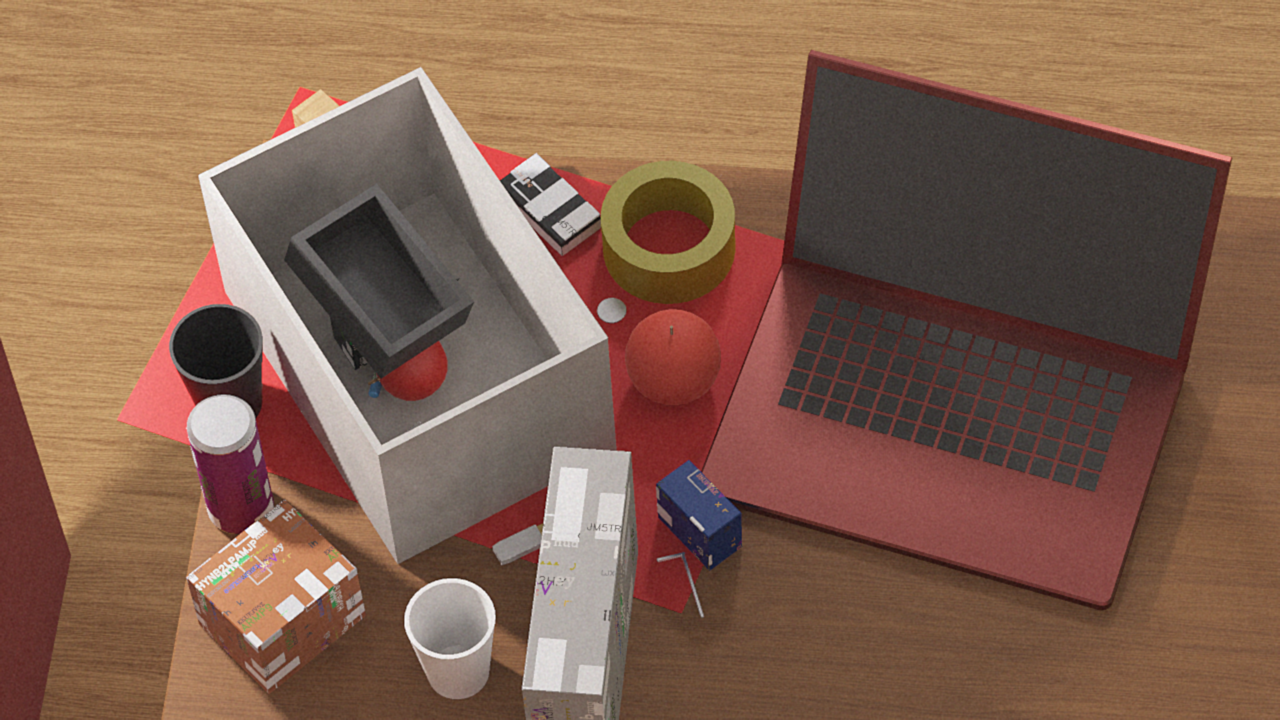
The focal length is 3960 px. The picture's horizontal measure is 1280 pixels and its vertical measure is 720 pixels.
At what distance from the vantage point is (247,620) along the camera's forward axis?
9.898ft

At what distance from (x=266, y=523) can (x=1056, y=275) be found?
660 mm

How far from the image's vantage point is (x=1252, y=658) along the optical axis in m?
3.057

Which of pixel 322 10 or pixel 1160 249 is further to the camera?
pixel 322 10

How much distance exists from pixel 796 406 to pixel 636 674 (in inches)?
10.45

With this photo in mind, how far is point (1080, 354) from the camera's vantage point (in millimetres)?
3193

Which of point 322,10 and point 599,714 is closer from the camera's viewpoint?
point 599,714

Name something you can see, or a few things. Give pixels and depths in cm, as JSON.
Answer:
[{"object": "laptop", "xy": [971, 330], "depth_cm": 320.8}, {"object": "tray", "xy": [378, 280], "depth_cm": 317.2}]

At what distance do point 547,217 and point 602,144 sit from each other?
103.1 centimetres

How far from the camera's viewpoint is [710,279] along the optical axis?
323.7 cm

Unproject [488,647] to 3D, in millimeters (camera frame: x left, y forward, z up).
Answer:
(115, 3010, -219)

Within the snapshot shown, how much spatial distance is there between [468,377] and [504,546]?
16.3 cm

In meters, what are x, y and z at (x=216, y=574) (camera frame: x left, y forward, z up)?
(0.325, 3.039, -0.165)

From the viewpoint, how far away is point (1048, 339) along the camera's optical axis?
3201 mm

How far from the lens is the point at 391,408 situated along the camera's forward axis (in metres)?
3.199

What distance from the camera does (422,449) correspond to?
9.878 feet

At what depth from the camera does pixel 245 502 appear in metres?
3.103

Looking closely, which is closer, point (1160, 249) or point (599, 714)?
point (599, 714)
